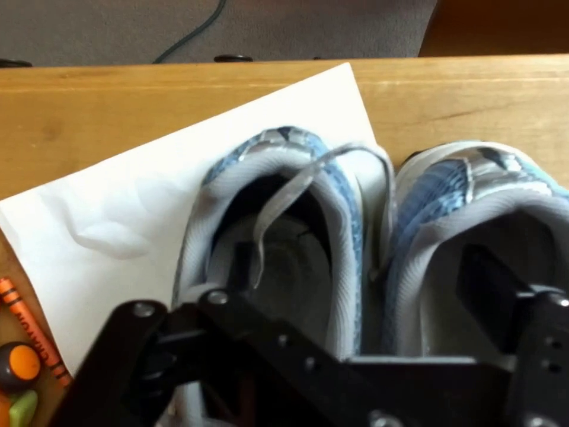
Report the depth value at point (326,392). Round it. Tell me briefly.
The picture puts point (326,392) at a depth of 0.08 m.
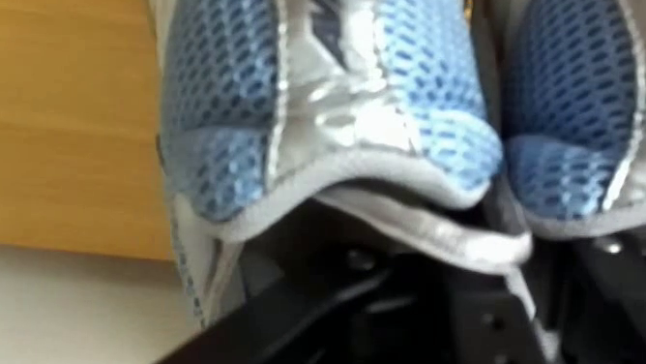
Report the depth value at point (515,302). Round it. Tell me briefly.
The picture puts point (515,302) at a depth of 0.10 m.
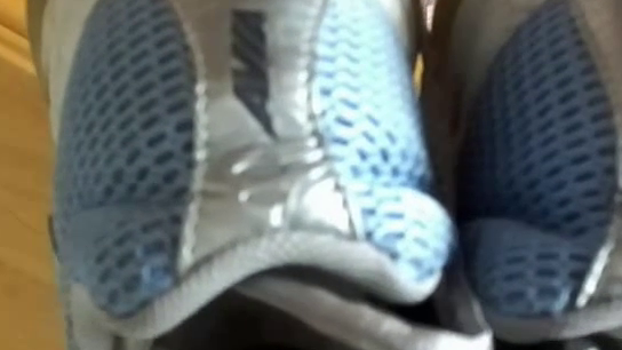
Report the depth value at point (543,121). Round it. Tell me briefly.
The picture puts point (543,121) at a depth of 0.13 m.
